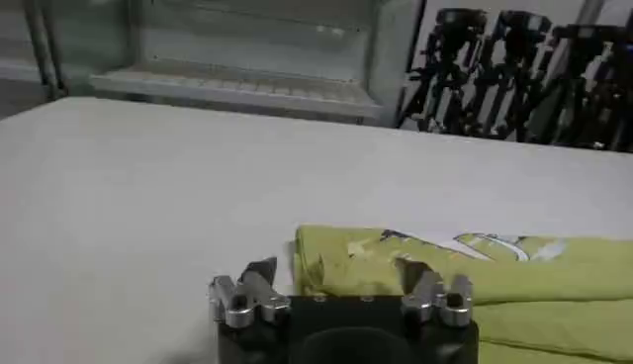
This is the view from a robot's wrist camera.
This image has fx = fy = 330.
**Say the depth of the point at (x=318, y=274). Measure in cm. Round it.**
25 centimeters

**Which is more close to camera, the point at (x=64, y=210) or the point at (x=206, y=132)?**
the point at (x=64, y=210)

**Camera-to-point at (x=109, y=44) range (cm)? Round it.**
109 centimeters

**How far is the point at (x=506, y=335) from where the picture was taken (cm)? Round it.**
22 centimeters

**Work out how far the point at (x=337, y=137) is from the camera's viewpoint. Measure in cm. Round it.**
56 centimeters

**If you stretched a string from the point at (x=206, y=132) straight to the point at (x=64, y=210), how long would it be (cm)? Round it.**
25 centimeters

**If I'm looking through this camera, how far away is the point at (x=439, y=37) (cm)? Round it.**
121 centimeters

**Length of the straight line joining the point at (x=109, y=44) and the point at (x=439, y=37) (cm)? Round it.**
117 centimeters

